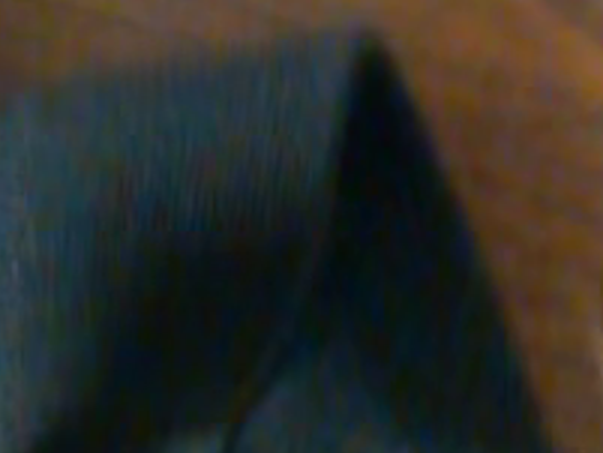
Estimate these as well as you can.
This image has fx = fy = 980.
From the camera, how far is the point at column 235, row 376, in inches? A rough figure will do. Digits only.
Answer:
5
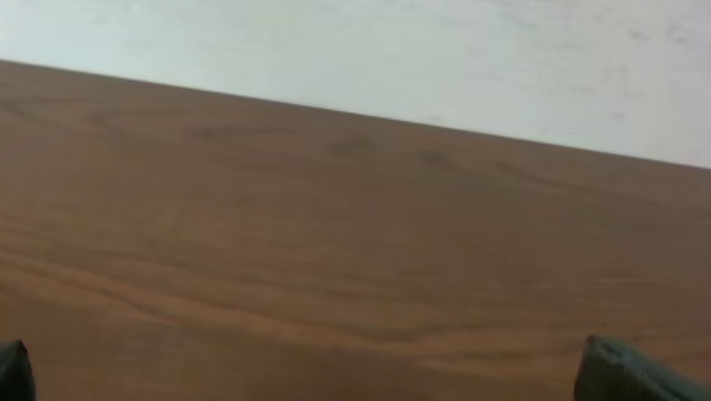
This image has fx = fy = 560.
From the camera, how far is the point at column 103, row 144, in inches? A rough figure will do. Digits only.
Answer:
18
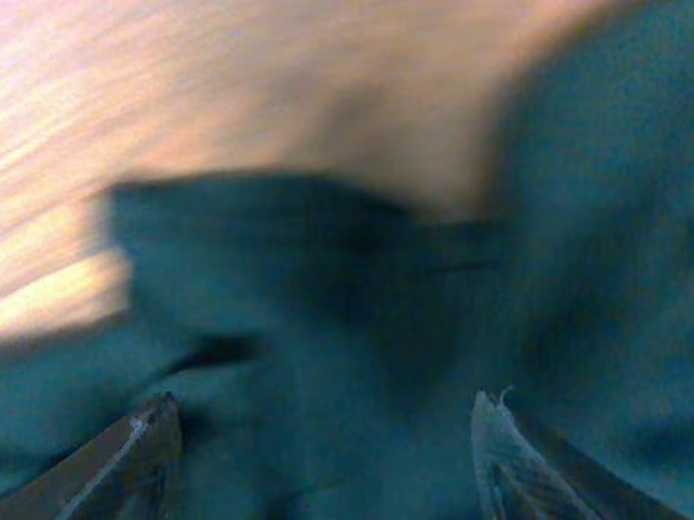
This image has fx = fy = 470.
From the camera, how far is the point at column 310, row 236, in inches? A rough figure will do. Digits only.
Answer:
8
